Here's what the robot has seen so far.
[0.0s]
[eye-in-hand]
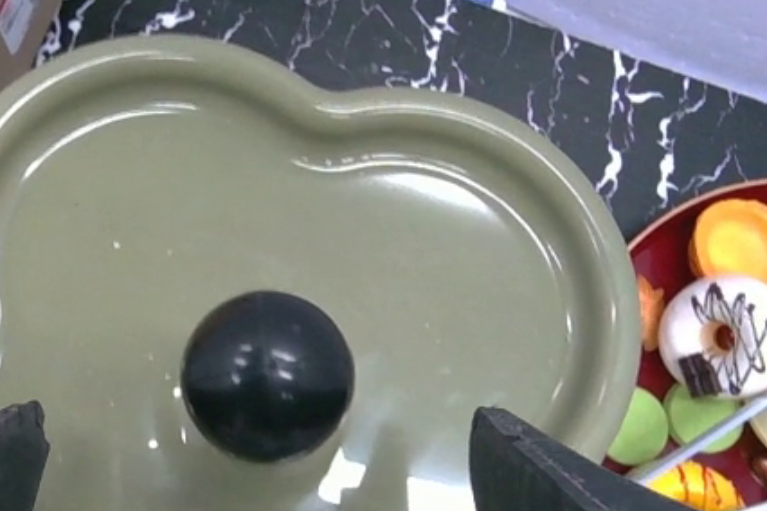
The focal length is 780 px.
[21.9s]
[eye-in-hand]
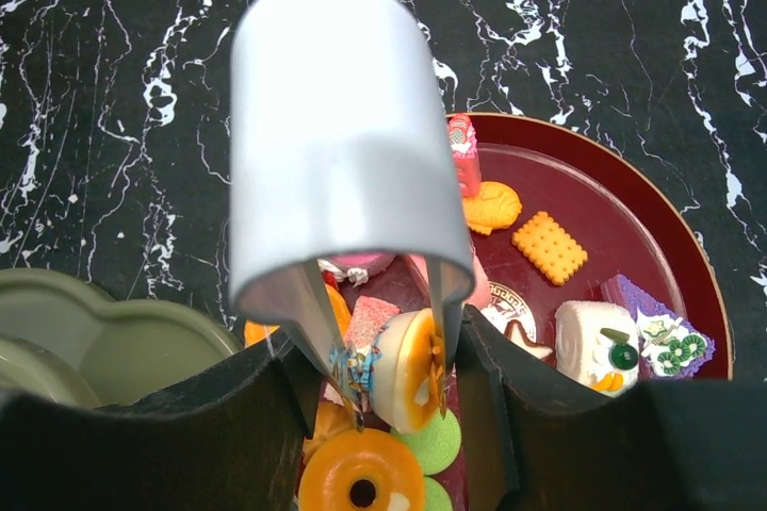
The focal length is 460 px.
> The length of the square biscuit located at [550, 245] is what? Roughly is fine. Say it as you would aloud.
five centimetres
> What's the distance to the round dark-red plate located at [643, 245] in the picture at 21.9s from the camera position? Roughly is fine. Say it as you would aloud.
thirty-two centimetres
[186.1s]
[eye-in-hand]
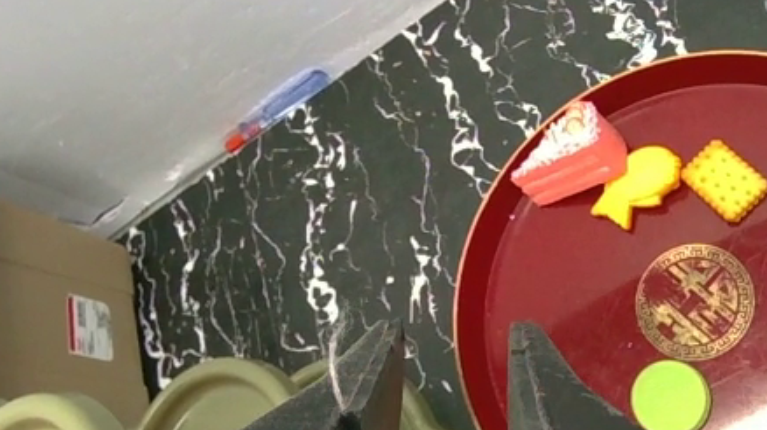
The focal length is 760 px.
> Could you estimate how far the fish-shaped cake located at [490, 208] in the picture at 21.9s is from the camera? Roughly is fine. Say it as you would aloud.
thirty-one centimetres
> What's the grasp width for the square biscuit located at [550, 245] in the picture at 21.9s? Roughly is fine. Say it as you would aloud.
three centimetres
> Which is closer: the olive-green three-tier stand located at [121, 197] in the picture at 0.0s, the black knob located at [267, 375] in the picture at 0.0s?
the black knob
